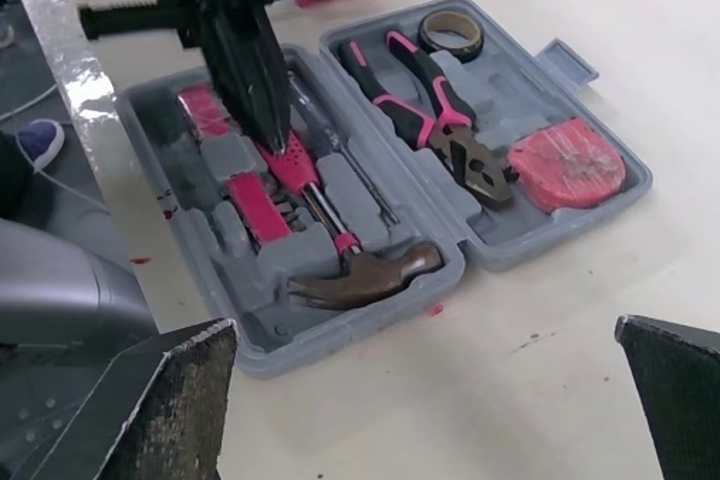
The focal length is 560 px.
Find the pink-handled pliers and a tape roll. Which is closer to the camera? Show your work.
Pink-handled pliers: pixel (455, 117), depth ≈ 31.7 cm
Tape roll: pixel (453, 30), depth ≈ 37.6 cm
Depths: 31.7 < 37.6
Answer: pink-handled pliers
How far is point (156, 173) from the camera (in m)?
0.282
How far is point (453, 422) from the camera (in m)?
0.242
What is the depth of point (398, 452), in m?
0.234
